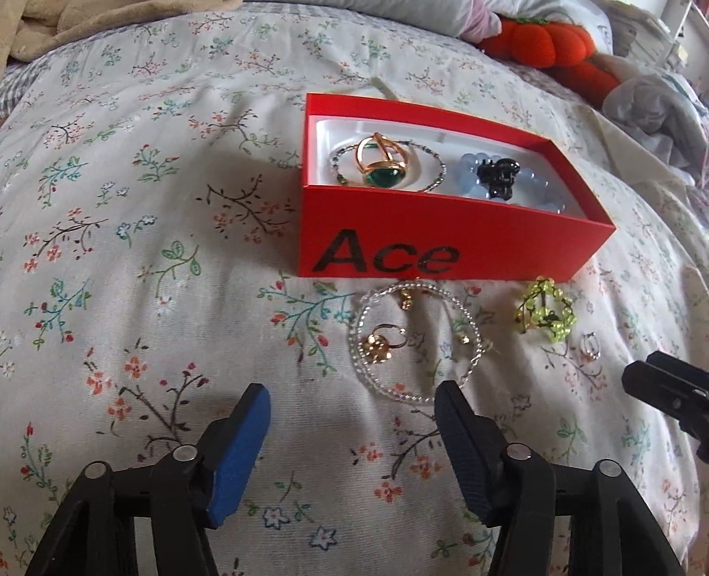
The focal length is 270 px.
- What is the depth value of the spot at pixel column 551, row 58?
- 0.543 m.
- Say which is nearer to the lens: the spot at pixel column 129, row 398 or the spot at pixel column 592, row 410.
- The spot at pixel column 129, row 398.
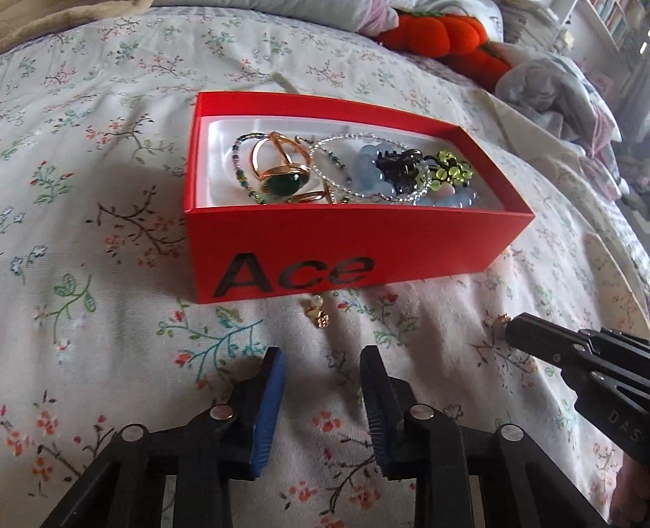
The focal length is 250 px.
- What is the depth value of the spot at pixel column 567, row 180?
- 0.393 m.
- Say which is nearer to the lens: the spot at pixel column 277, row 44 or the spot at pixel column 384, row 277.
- The spot at pixel column 384, row 277.
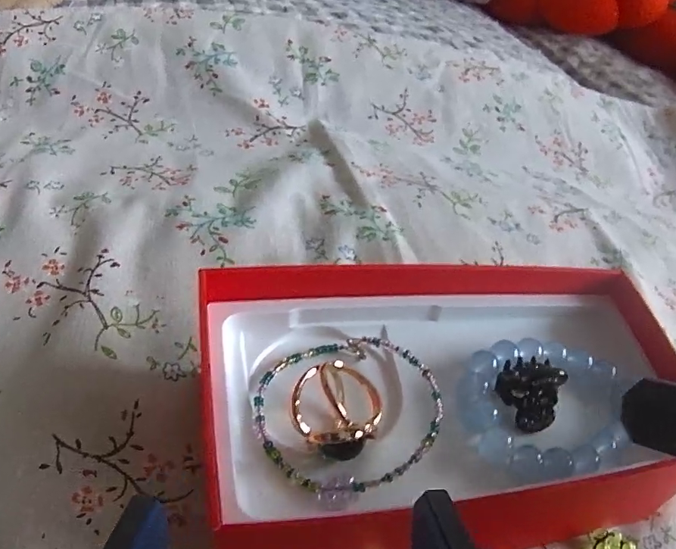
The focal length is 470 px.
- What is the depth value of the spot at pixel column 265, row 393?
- 0.176 m.
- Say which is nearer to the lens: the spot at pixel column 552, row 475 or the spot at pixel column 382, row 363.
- The spot at pixel column 552, row 475.
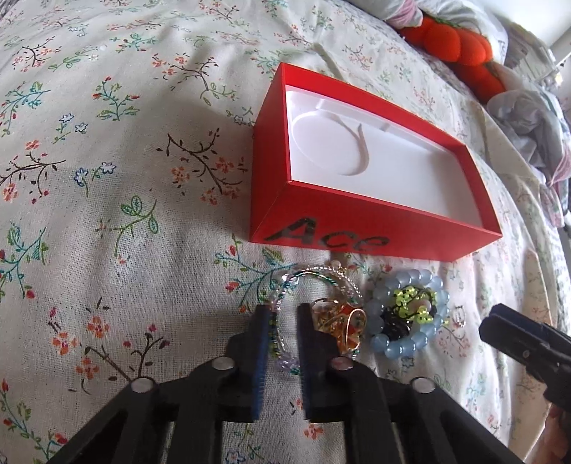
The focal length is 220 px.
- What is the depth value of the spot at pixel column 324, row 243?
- 0.149 m.
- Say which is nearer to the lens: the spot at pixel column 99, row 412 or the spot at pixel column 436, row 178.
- The spot at pixel column 99, row 412.
